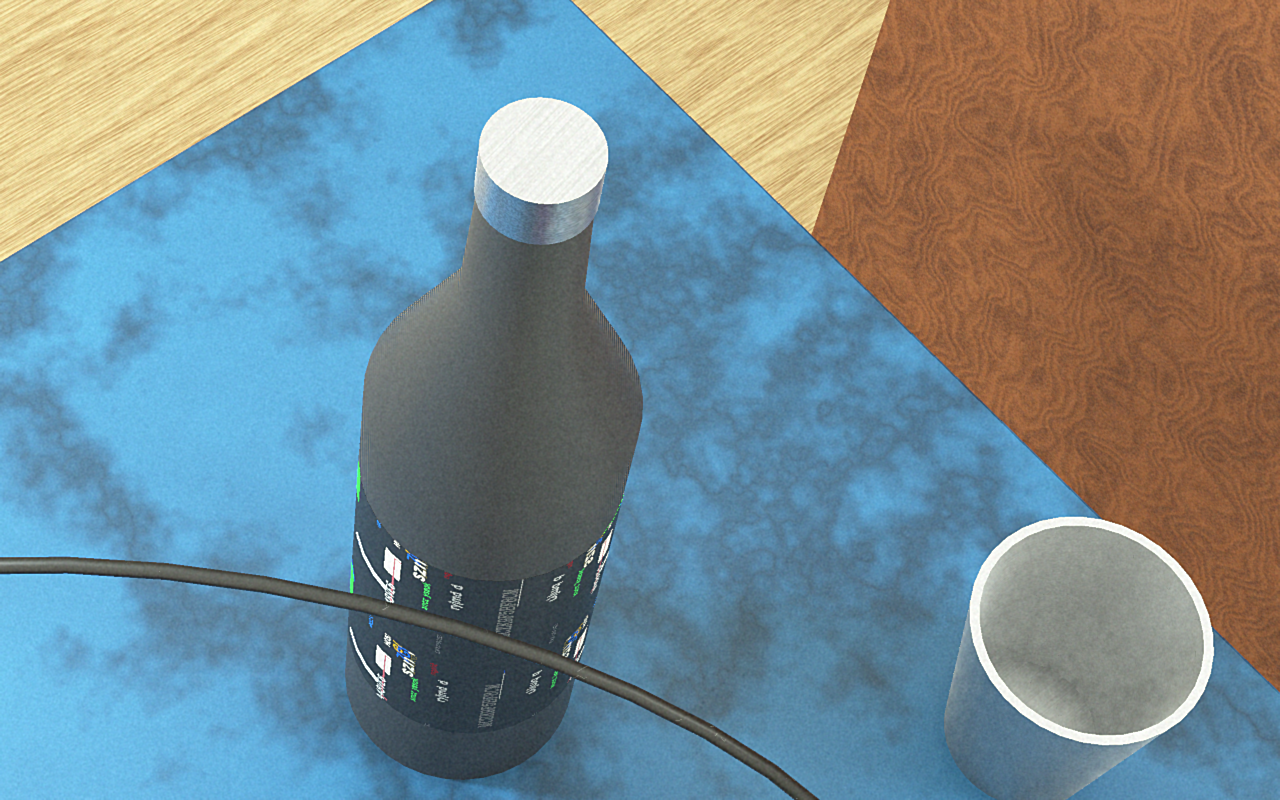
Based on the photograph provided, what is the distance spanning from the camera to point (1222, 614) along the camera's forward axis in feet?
4.725

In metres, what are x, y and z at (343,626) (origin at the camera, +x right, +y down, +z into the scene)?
(-0.099, 0.076, 0.844)

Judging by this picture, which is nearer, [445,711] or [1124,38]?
[445,711]

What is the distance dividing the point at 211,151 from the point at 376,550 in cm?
27.0

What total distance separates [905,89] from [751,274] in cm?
48.7

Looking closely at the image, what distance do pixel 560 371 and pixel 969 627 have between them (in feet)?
0.670

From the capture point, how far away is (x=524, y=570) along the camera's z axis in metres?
0.690

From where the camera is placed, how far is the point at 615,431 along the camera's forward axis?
0.666 metres

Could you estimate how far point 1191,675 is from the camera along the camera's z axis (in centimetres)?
78.8

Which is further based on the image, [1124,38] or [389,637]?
[1124,38]

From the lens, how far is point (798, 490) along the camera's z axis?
892 mm

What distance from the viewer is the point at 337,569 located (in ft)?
2.802

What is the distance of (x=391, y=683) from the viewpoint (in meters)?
0.774

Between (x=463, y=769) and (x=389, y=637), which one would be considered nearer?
(x=389, y=637)

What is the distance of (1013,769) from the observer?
0.810 meters

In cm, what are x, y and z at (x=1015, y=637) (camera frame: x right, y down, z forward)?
(12.7, 8.0, 85.2)

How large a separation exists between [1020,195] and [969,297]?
0.108m
